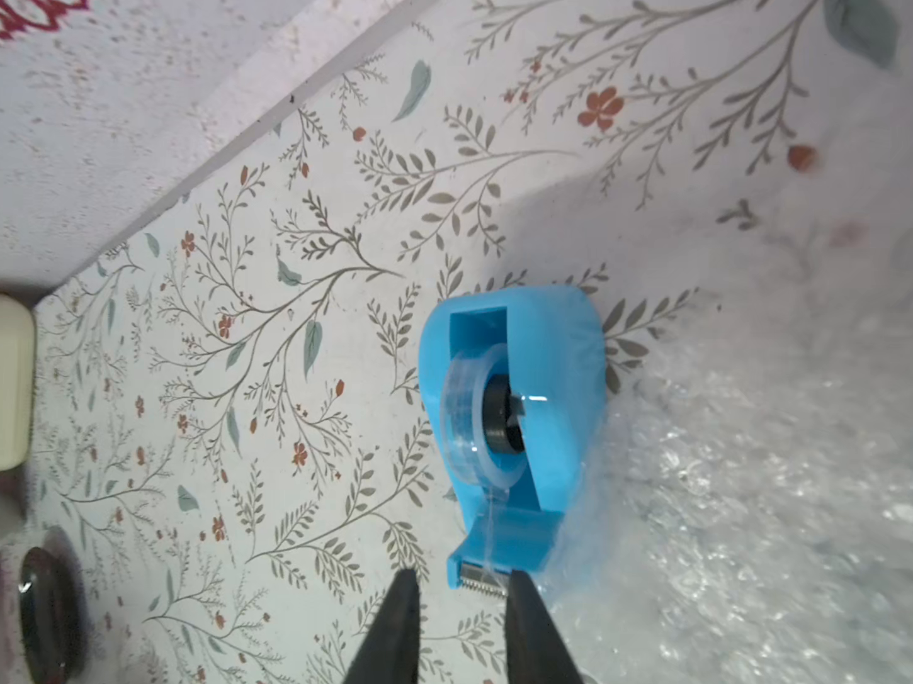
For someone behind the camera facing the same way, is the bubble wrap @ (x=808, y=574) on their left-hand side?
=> no
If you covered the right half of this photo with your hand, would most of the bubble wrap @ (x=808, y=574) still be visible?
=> no
